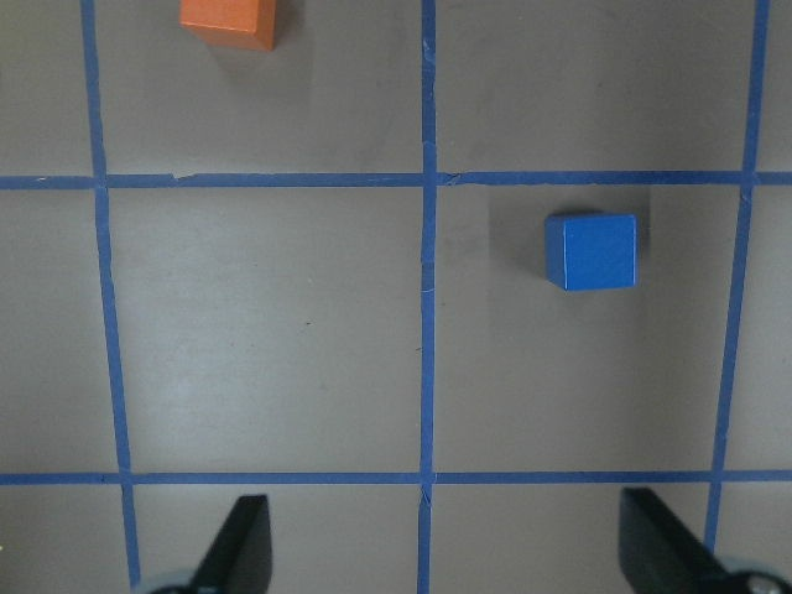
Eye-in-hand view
### To center the gripper on the blue block, go left or right?
right

### How far forward of the tool tip is the blue block, along the tool axis in centimeters? Round it.
23 cm

### In the wrist cam, what up/down offset separates the end effector's pointing axis from the blue block in centimeters? Round it.
up 7 cm

